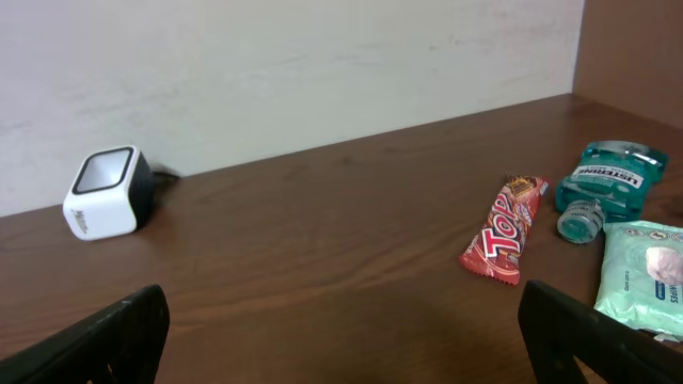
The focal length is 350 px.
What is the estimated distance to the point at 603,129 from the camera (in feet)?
1.640

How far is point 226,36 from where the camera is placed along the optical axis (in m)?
0.512

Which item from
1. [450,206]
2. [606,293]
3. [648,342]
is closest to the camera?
[648,342]

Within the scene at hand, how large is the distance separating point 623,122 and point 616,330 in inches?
23.15

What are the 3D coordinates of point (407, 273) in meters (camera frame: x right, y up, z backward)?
(0.065, -0.079, -0.328)

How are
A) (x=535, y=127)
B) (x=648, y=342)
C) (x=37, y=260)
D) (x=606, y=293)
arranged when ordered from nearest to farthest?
(x=648, y=342), (x=606, y=293), (x=37, y=260), (x=535, y=127)

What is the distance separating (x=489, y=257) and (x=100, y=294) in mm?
404

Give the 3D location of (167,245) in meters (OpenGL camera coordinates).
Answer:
(-0.217, -0.070, -0.437)

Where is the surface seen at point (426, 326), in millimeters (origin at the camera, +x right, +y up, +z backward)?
(70, -109, -276)

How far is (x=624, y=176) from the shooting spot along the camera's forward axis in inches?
13.14

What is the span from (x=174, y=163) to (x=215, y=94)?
5.69 inches

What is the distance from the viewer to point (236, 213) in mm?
475

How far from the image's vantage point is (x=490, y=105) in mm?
634

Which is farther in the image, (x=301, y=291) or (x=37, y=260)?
(x=37, y=260)

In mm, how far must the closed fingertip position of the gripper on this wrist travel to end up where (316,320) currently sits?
220

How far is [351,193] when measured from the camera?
46.9cm

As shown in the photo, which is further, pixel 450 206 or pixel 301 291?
pixel 450 206

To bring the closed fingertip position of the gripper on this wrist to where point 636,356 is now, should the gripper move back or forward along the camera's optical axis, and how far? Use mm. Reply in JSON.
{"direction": "back", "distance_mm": 34}

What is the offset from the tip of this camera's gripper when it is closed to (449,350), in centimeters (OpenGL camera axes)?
(8.3, -8.4, -16.1)

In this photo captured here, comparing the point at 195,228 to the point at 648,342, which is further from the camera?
the point at 195,228

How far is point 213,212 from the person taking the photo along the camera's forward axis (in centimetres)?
48.5

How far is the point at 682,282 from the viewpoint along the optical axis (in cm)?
23.8

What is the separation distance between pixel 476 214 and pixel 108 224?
46.9 cm

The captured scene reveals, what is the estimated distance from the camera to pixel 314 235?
1.330 ft

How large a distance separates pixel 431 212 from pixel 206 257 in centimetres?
26.7

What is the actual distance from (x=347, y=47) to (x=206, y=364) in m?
0.471

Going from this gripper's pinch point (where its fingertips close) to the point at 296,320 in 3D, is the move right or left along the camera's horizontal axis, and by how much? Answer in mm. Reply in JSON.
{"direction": "left", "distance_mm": 37}
